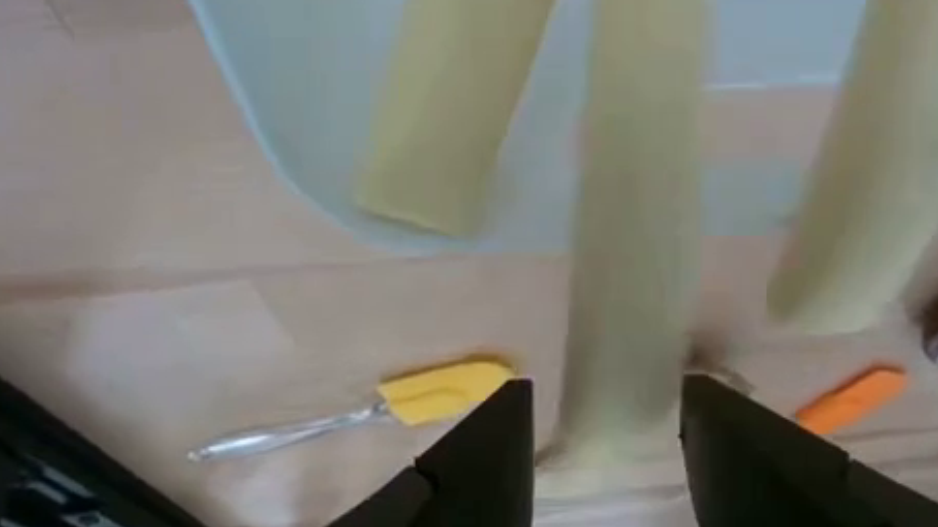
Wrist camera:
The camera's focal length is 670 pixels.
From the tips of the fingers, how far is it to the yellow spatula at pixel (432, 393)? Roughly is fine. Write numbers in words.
twenty-one centimetres
